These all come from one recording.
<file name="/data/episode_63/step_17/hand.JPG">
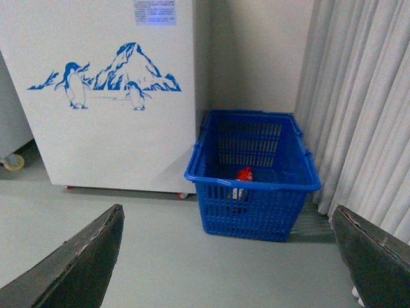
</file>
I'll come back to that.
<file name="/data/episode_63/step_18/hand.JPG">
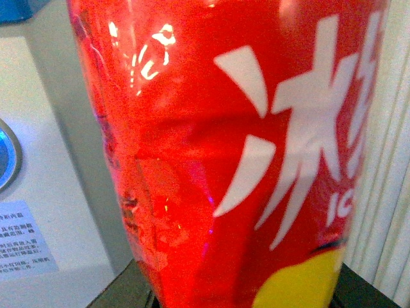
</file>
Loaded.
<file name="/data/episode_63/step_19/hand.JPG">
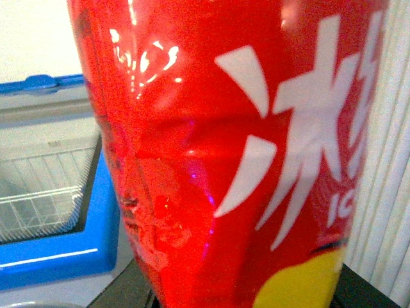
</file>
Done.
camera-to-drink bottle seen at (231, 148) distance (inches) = 2
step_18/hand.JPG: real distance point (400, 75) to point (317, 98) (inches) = 18
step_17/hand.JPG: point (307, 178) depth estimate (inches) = 26
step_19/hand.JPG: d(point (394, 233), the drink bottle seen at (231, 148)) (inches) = 21
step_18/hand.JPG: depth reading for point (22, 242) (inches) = 8
